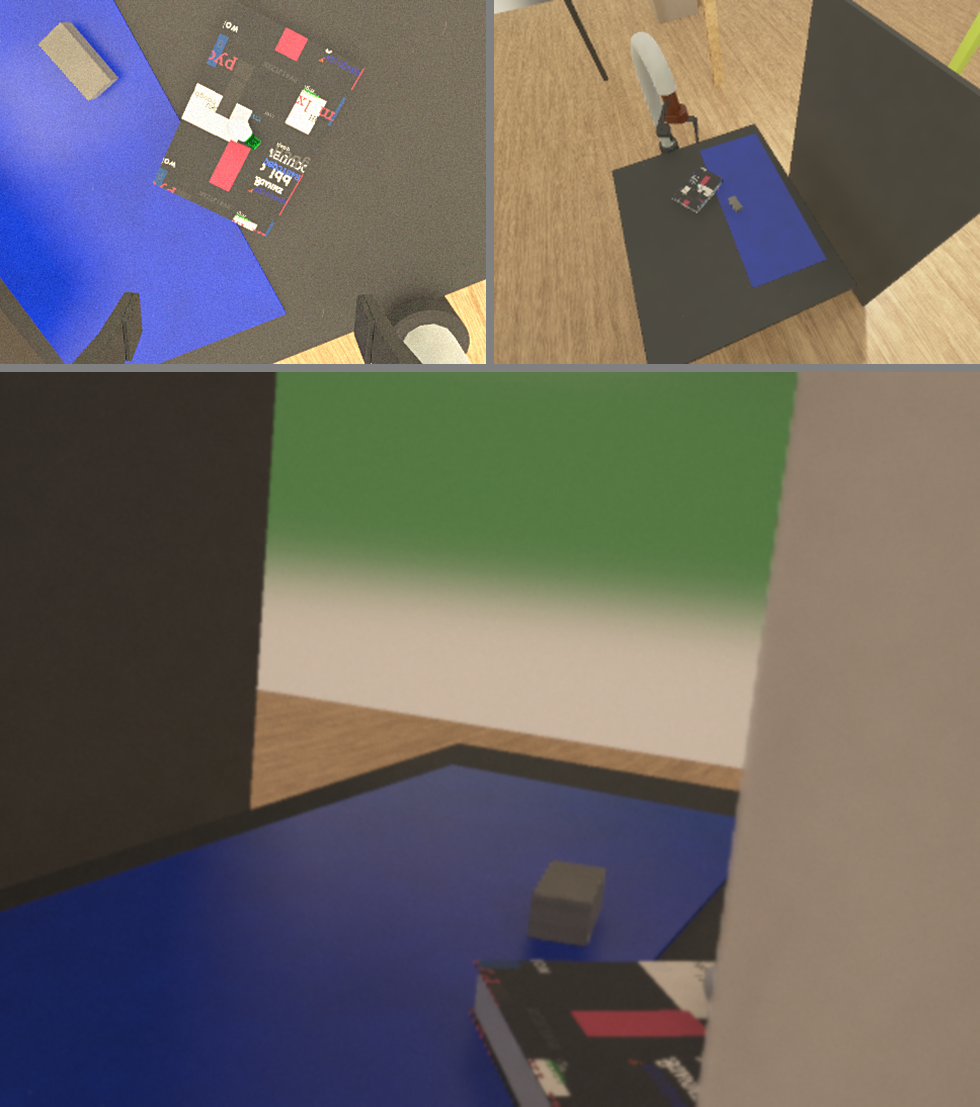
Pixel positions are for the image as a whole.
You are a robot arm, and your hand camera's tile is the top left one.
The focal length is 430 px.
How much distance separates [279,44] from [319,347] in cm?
118.3

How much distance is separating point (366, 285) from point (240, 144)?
0.221 metres

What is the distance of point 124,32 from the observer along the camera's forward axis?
412mm

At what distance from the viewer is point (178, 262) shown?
489mm

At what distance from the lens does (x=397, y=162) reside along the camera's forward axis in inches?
17.45

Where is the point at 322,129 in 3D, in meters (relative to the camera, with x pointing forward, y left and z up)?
(0.410, -0.075, 0.049)

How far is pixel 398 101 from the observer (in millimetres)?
423

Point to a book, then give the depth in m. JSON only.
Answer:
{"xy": [275, 110], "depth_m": 0.406}

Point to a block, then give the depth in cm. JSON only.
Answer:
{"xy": [78, 60], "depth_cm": 39.8}

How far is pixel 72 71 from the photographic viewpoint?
15.83 inches

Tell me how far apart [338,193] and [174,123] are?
18.4cm

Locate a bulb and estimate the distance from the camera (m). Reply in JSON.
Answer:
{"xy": [242, 132], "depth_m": 0.394}

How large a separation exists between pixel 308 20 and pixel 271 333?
0.349 m

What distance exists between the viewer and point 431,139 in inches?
17.07

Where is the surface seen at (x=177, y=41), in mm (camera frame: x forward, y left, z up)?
(415, 63, 134)

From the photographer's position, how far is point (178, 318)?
1.684ft

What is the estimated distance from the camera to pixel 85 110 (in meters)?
0.438
